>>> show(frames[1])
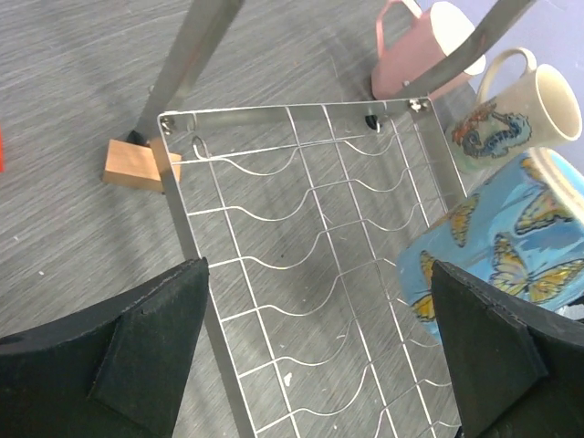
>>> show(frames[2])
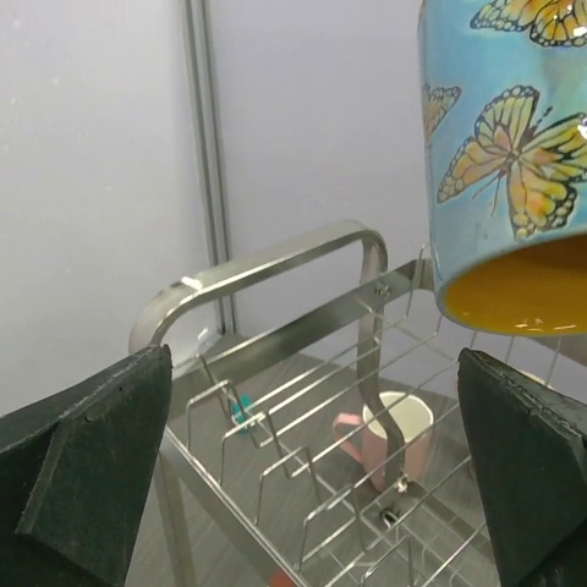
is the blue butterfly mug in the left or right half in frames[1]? Right.
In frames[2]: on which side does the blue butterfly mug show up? Right.
